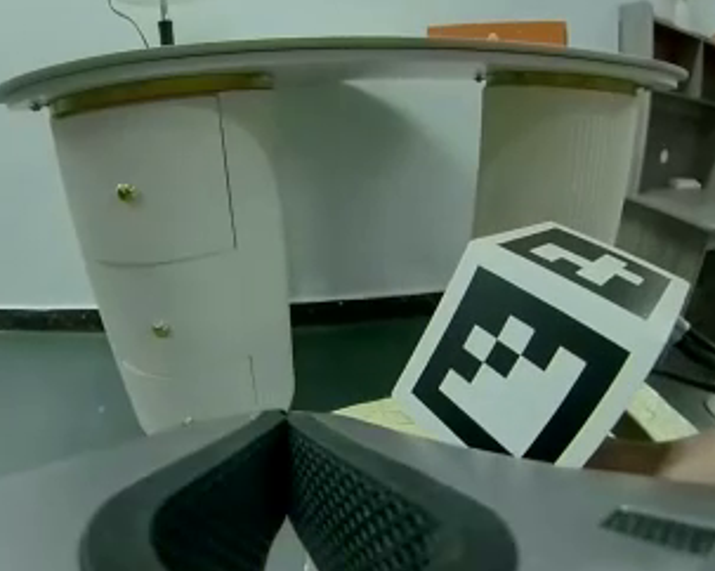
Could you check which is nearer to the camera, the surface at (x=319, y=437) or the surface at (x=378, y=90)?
surface at (x=319, y=437)

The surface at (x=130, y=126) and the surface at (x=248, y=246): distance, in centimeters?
25.3

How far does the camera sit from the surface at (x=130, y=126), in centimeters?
36.3

